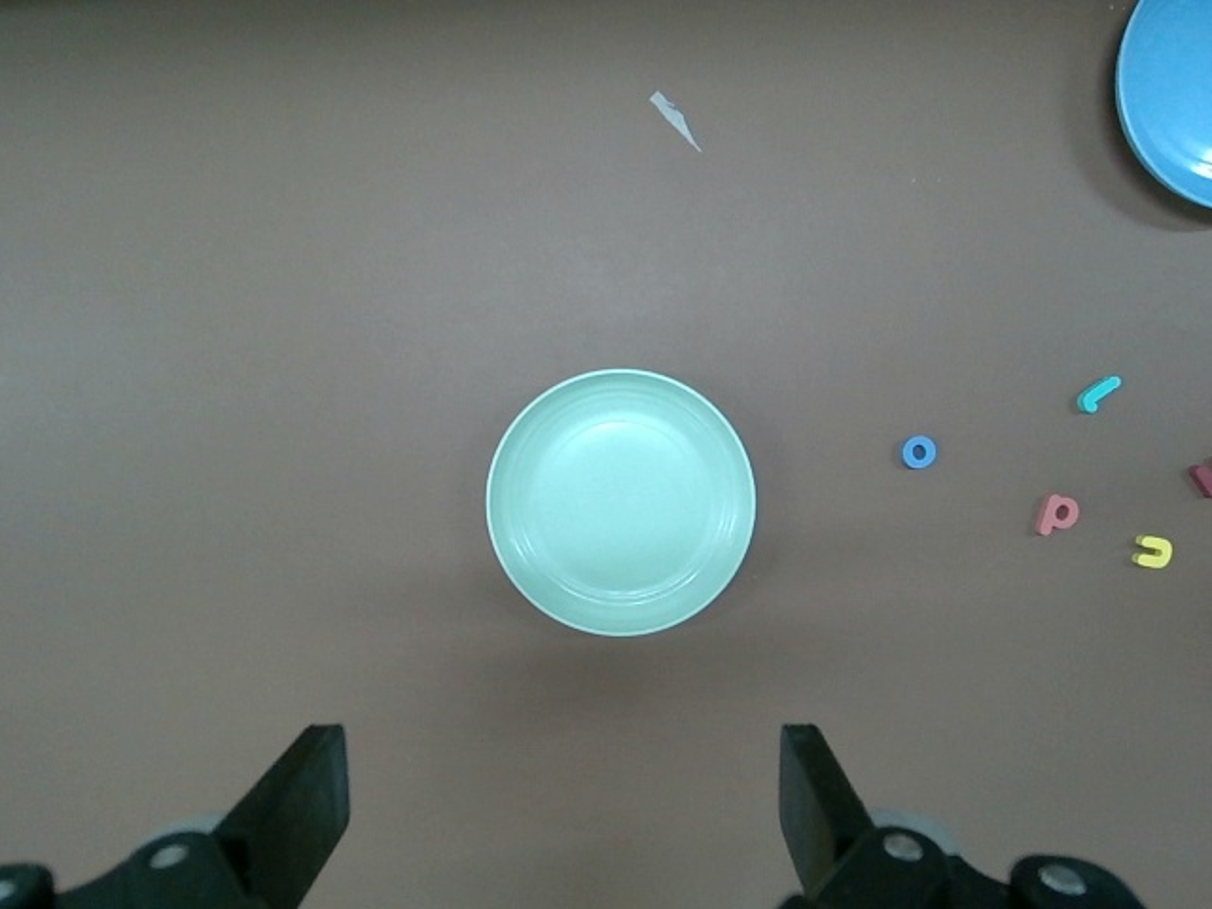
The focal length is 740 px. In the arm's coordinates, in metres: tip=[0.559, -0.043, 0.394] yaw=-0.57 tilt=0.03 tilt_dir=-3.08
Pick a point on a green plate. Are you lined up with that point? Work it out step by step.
Green plate: at (622, 500)
Spot straight below the gripper: (612, 488)
Error right in the image ≈ 0.007 m
Error up in the image ≈ -0.010 m
Image right, in the arm's axes = (cos(yaw), sin(yaw)) = (cos(-0.57), sin(-0.57)) = (0.842, -0.540)
Image up, in the arm's axes = (-sin(yaw), cos(yaw)) = (0.540, 0.842)
Move = error right × image right + error up × image up = 0.007 × (0.842, -0.540) + (-0.010) × (0.540, 0.842) = (0.000, -0.012) m
Goal = tip + move = (0.559, -0.043) + (0.000, -0.012) = (0.559, -0.055) m
Length of the move = √(0.000² + (-0.012)²) = 0.012 m
Lined up (within 0.02 m)? 0.012 < 0.02, so yes
